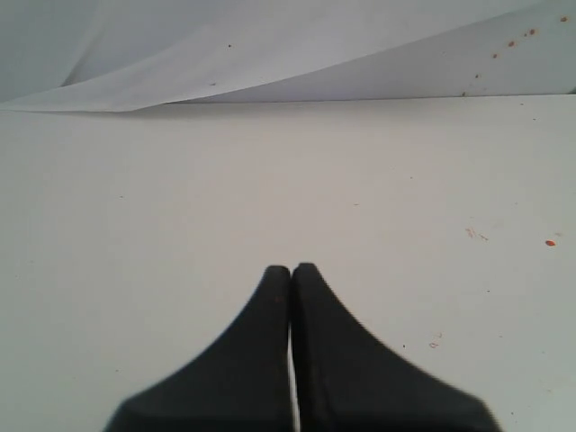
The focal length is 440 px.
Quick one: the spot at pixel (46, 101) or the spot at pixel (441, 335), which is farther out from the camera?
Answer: spot at pixel (46, 101)
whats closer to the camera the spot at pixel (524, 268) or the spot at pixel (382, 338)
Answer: spot at pixel (382, 338)
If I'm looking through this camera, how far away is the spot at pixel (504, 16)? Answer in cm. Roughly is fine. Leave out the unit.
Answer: 57
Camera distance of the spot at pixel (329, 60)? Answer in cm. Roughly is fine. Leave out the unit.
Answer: 57
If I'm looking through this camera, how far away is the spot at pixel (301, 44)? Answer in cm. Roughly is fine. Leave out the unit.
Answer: 56
